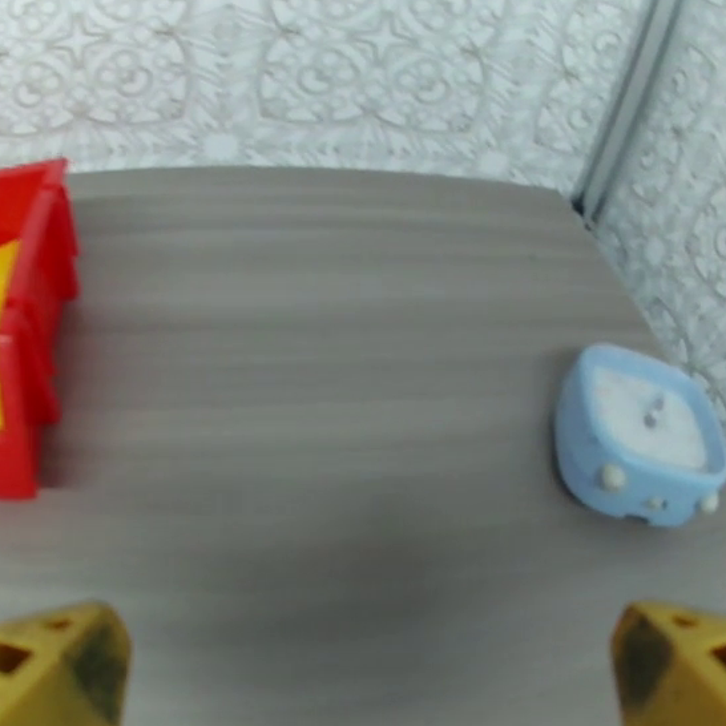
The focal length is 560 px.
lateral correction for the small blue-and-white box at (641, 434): Right
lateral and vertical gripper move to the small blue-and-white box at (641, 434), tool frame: Right: 12cm, down: 5cm
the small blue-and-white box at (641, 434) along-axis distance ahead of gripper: 14cm
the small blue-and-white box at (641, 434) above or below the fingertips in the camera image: Above
